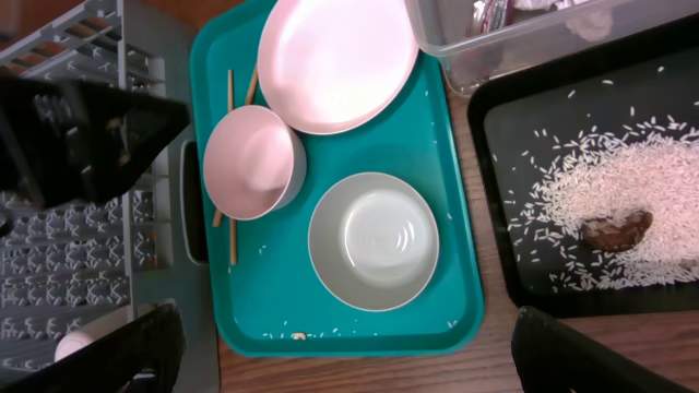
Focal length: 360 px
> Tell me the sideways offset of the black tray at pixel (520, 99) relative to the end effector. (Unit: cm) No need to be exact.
right 15 cm
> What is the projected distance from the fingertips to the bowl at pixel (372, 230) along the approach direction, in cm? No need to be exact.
23 cm
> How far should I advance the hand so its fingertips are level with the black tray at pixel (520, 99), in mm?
238 mm
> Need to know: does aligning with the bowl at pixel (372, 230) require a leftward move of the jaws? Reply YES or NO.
NO
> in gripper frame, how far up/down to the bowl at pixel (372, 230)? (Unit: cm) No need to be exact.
down 11 cm
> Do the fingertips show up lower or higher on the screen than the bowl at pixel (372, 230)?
lower
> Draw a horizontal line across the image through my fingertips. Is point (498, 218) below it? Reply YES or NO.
NO
